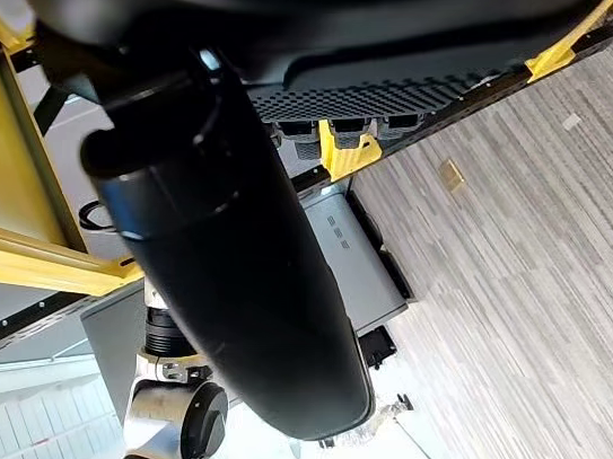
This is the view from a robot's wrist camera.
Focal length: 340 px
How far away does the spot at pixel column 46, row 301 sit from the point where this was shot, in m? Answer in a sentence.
In this image, the depth of the spot at pixel column 46, row 301 is roughly 0.551 metres.
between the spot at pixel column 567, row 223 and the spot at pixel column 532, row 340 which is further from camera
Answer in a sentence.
Given the spot at pixel column 567, row 223 and the spot at pixel column 532, row 340, the farther one from the lens is the spot at pixel column 532, row 340.
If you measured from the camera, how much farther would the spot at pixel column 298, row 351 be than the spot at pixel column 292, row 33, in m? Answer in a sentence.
The depth gap between the spot at pixel column 292, row 33 and the farther spot at pixel column 298, row 351 is 0.023 metres.
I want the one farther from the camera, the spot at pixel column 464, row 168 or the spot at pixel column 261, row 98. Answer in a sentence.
From the camera's viewpoint, the farther of the spot at pixel column 464, row 168 and the spot at pixel column 261, row 98 is the spot at pixel column 464, row 168.
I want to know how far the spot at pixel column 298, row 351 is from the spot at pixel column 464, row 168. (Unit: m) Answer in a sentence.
The estimated distance from the spot at pixel column 464, row 168 to the spot at pixel column 298, row 351 is 1.260 metres.
